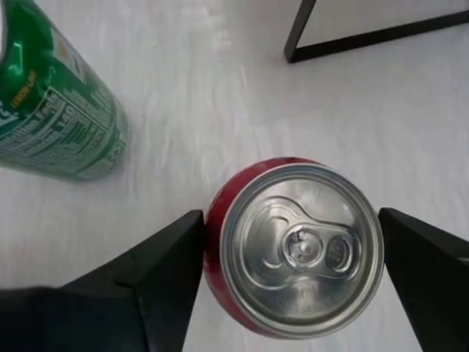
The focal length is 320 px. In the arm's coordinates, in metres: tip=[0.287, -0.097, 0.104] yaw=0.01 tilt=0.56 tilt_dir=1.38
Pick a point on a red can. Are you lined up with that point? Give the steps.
Red can: pixel (300, 247)
Where the gripper would land: (292, 230)
Error right in the picture ~ -0.001 m
Error up in the picture ~ -0.006 m
Picture right, in the arm's axes = (cos(yaw), sin(yaw)) = (cos(0.01), sin(0.01)) = (1.000, 0.010)
Picture up, in the arm's axes = (-sin(yaw), cos(yaw)) = (-0.010, 1.000)
Move = error right * picture right + error up * picture up = -0.001 * (1.000, 0.010) + (-0.006) * (-0.010, 1.000) = (-0.001, -0.006) m
Target = tip + move = (0.287, -0.097) + (-0.001, -0.006) = (0.286, -0.103) m
Distance to move = sqrt((-0.001)**2 + (-0.006)**2) = 0.006 m
Lined up (within 0.02 m)? 0.006 < 0.02, so yes
